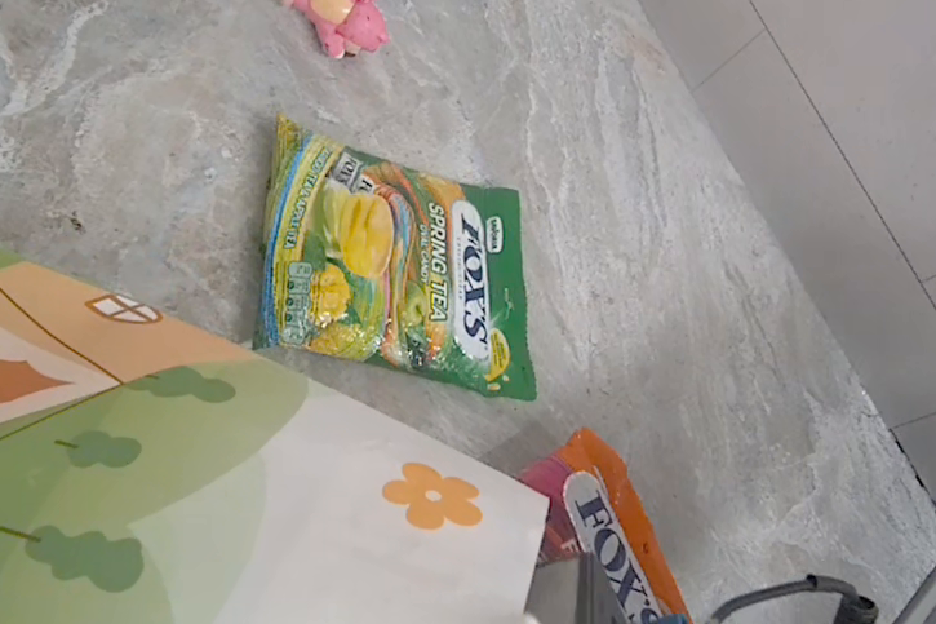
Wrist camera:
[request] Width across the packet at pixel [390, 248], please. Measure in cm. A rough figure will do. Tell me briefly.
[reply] Close to 11 cm.
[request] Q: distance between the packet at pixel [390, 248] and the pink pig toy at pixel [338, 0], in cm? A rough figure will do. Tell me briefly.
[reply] Best guess: 15 cm.
